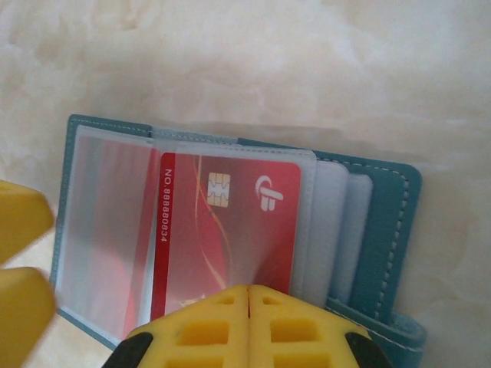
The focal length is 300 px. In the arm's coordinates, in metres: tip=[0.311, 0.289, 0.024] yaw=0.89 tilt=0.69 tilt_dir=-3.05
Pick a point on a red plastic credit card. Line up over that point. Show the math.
Red plastic credit card: at (229, 222)
Spot straight below the gripper: (268, 288)
Gap right in the image ≈ -0.007 m
Gap up in the image ≈ 0.024 m
Image right, in the arm's axes = (cos(yaw), sin(yaw)) = (cos(0.89), sin(0.89)) = (0.629, 0.777)
Image up, in the arm's axes = (-sin(yaw), cos(yaw)) = (-0.777, 0.629)
Move = gap right · image right + gap up · image up = -0.007 · (0.629, 0.777) + 0.024 · (-0.777, 0.629) = (-0.023, 0.010) m
New position = tip + move = (0.311, 0.289) + (-0.023, 0.010) = (0.288, 0.299) m
Length of the move = √((-0.023)² + 0.010²) = 0.025 m
Lined up before moving (within 0.02 m)? 0.025 ≥ 0.02, so no
